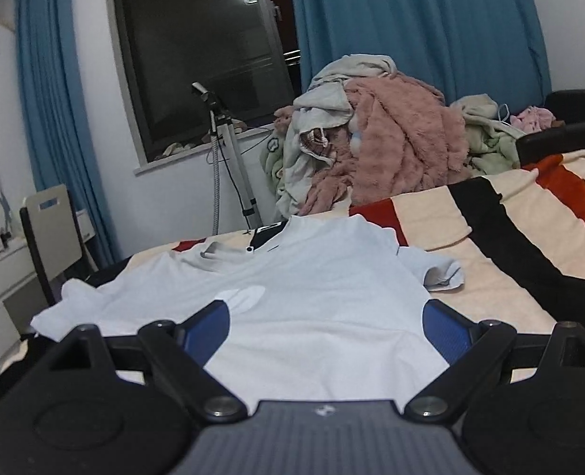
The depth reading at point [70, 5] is 151.6 centimetres.
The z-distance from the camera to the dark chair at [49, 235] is 122.1 centimetres.
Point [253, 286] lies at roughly 52.9 centimetres from the camera.
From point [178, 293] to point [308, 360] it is 32.4 centimetres.
